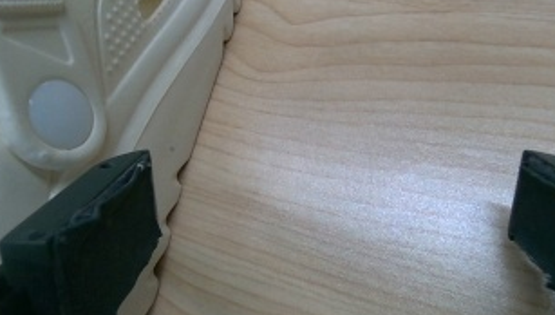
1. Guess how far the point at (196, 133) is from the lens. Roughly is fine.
6 in
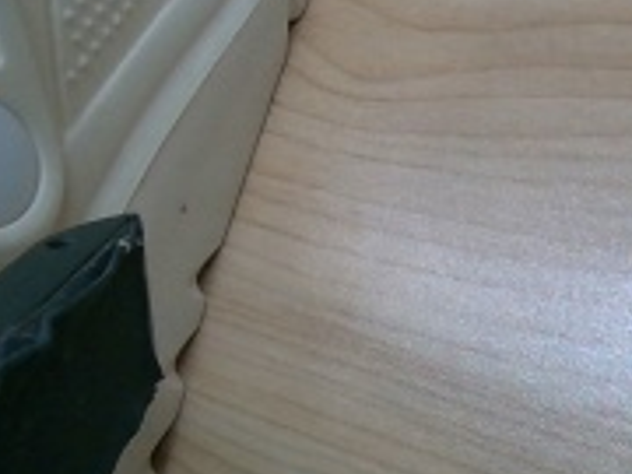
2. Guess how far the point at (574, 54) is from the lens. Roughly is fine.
5 in
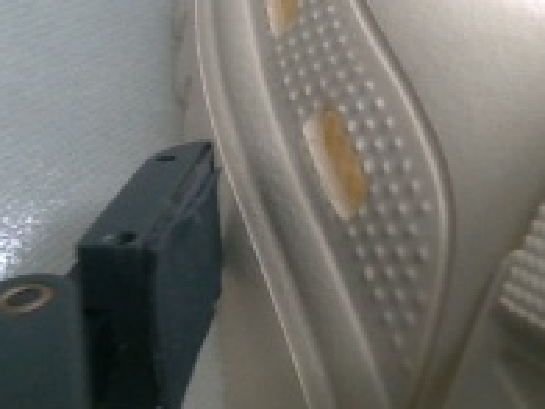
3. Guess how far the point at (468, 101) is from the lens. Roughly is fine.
3 in
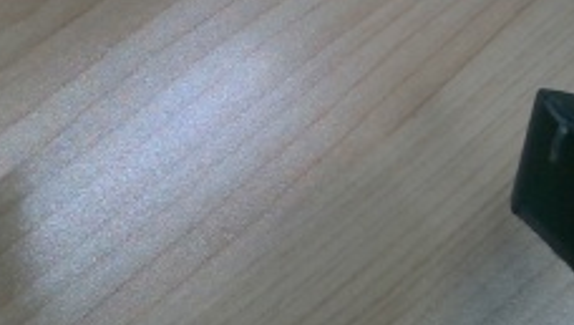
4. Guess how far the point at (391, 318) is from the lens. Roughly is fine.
4 in
